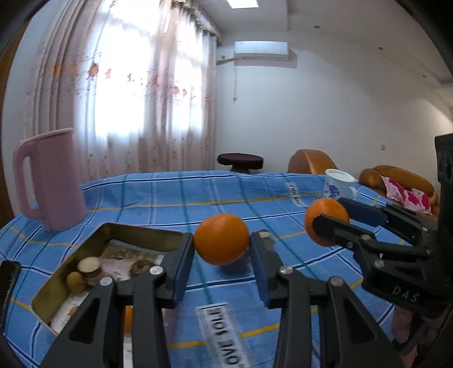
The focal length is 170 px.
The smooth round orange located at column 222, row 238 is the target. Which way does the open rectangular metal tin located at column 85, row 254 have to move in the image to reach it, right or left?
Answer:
right
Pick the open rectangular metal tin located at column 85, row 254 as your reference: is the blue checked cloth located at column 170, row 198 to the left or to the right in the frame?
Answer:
right
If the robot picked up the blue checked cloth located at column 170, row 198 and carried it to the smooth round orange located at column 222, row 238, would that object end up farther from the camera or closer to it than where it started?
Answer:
closer
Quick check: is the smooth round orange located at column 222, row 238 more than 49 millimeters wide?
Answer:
no
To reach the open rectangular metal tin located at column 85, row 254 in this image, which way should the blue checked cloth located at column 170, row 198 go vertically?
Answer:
down
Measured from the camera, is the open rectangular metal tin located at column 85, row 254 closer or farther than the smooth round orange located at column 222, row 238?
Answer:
farther
